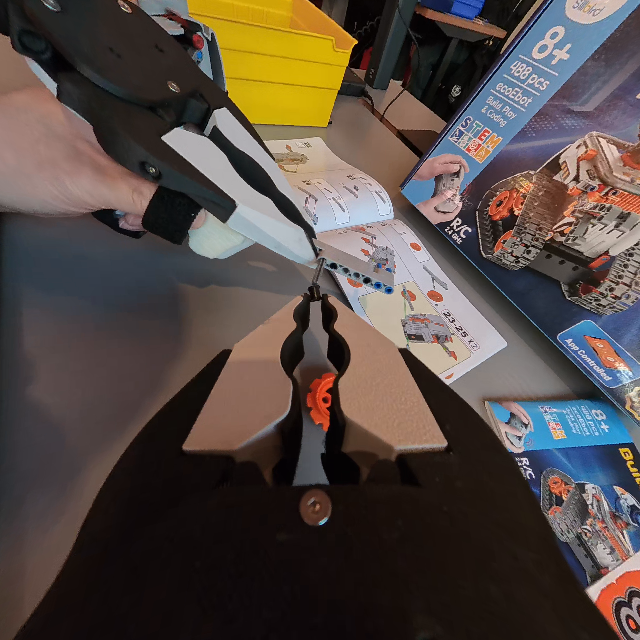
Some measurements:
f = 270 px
**Question:** Estimate the camera's range to pixel 67,547. Tell me briefly.
**Answer:** Along the camera's viewing axis, pixel 67,547 is 12.3 cm out.

**Question:** the thin dark axle located at 318,275 further than 37 cm from cam
Yes or no?
**Answer:** no

**Question:** I'd like to know which is nearer the camera: pixel 367,198 or pixel 186,359. Use a full sentence.
**Answer:** Comparing pixel 367,198 with pixel 186,359, the nearer to the camera is pixel 186,359.

**Question:** Quick one: depth of pixel 337,604? Tell me briefly.
**Answer:** The camera depth at pixel 337,604 is 4.0 cm.

**Question:** Give the 3D distance separating pixel 556,33 and the thin dark axle located at 318,275. Use a full sentence.
**Answer:** The distance of pixel 556,33 from the thin dark axle located at 318,275 is about 29.0 cm.

